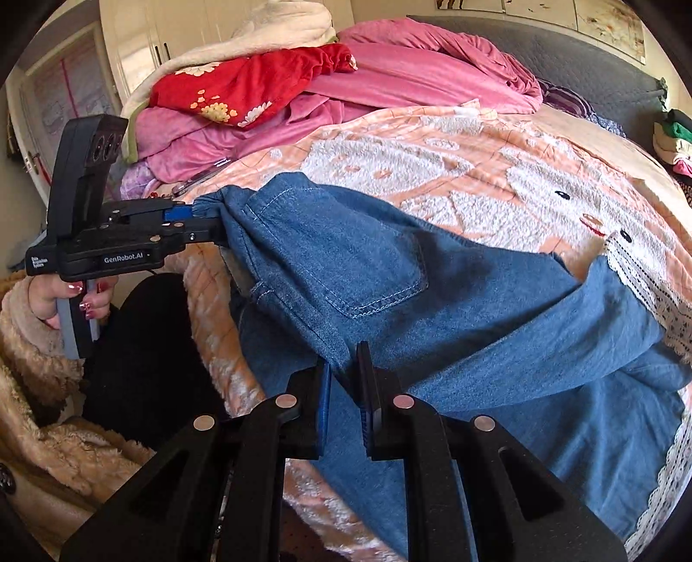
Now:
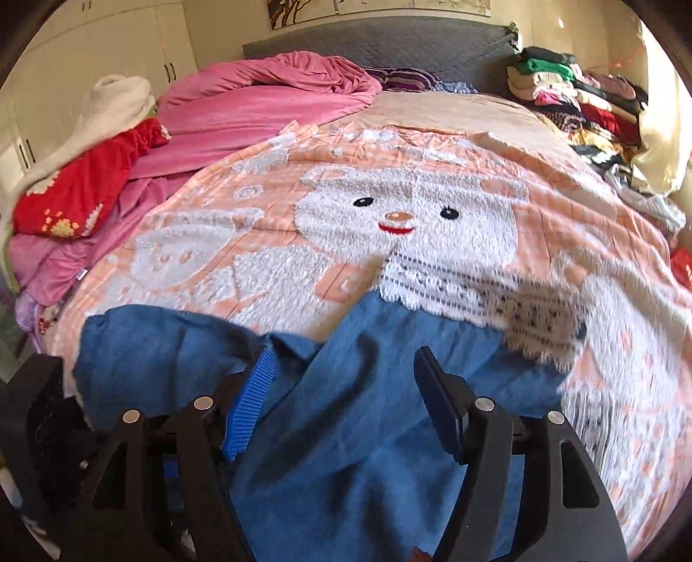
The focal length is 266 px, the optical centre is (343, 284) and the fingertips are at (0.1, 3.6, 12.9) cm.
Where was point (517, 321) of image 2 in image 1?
[671, 331]
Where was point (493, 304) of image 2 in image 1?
[662, 310]
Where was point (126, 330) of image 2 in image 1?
[342, 205]
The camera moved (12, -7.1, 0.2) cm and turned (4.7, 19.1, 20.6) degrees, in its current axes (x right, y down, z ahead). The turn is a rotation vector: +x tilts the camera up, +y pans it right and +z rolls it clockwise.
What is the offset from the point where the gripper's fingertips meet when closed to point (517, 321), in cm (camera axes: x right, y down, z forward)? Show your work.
Same point in image 1: (671, 331)
Lens distortion: too large to triangulate
Depth by eye ≈ 18.2 cm
Right of the camera ≈ 14.2 cm
Down from the camera ≈ 3.0 cm
From the fingertips = (right, down, depth) − fingertips = (14.2, 3.0, 18.2) − (0.1, 3.6, 12.9) = (14.1, -0.6, 5.3) cm
If I closed now, would that point be between the fingertips? no
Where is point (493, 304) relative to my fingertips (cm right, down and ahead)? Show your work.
Same point in image 1: (662, 310)
Lens distortion: too large to triangulate
Depth by eye ≈ 20.1 cm
Right of the camera ≈ 12.9 cm
Down from the camera ≈ 1.7 cm
From the fingertips = (right, down, depth) − fingertips = (12.9, 1.7, 20.1) − (0.1, 3.6, 12.9) = (12.8, -1.9, 7.2) cm
If I closed now, would that point be between the fingertips? no
